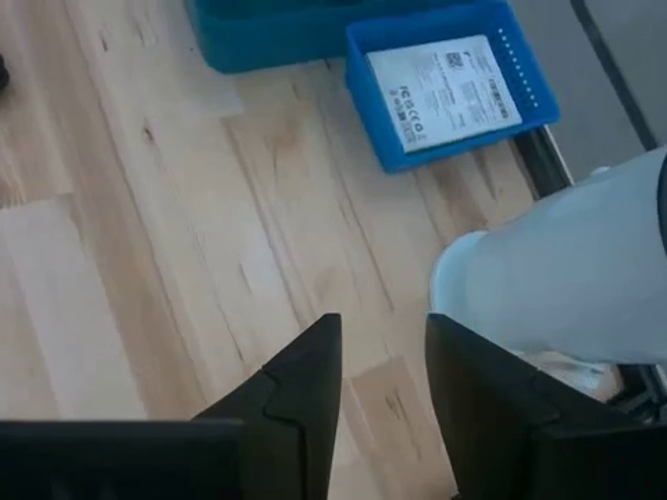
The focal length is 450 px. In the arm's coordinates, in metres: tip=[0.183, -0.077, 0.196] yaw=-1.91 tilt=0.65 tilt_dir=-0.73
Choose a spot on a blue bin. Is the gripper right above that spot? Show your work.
Blue bin: at (416, 34)
Where the gripper would land: (270, 348)
Error right in the picture ≈ 0.100 m
Error up in the picture ≈ 0.245 m
Picture right, in the arm's axes = (cos(yaw), sin(yaw)) = (cos(-1.91), sin(-1.91)) = (-0.333, -0.943)
Picture up, in the arm's axes = (-sin(yaw), cos(yaw)) = (0.943, -0.333)
Move = error right * picture right + error up * picture up = 0.100 * (-0.333, -0.943) + 0.245 * (0.943, -0.333) = (0.198, -0.176) m
Goal = tip + move = (0.183, -0.077) + (0.198, -0.176) = (0.381, -0.253) m
Length of the move = sqrt(0.198^2 + (-0.176)^2) = 0.265 m
Lined up (within 0.02 m)? 0.265 >= 0.02, so no
